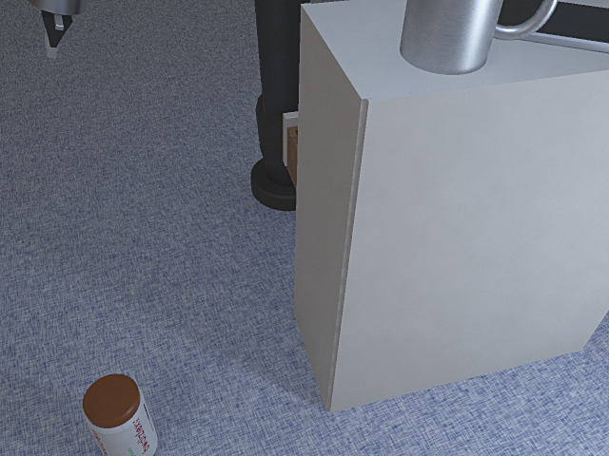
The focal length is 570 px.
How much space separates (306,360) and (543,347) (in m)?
0.312

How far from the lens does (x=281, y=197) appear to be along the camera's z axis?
0.943 m

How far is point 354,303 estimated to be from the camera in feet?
1.822

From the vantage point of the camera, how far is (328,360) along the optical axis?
642mm

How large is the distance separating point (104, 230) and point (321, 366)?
1.471 feet

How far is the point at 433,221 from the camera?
0.501 metres

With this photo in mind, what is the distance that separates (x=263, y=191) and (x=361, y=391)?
1.295 feet

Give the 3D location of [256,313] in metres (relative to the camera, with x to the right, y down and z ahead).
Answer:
(-0.069, 0.123, 0.813)

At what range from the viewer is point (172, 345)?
2.533 feet

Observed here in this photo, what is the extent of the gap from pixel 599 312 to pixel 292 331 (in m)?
0.399

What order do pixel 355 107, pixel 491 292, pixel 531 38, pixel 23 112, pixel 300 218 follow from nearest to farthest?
pixel 355 107, pixel 531 38, pixel 491 292, pixel 300 218, pixel 23 112

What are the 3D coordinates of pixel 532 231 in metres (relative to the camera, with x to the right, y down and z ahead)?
(0.222, 0.003, 0.553)

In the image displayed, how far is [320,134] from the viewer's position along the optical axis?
1.678 ft

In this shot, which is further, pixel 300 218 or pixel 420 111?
pixel 300 218

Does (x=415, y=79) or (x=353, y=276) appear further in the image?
(x=353, y=276)

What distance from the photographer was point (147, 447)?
0.637 m

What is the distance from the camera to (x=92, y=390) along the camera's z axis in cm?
59.1

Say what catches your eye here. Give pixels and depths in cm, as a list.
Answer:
- jar [119,417]: 57.1 cm
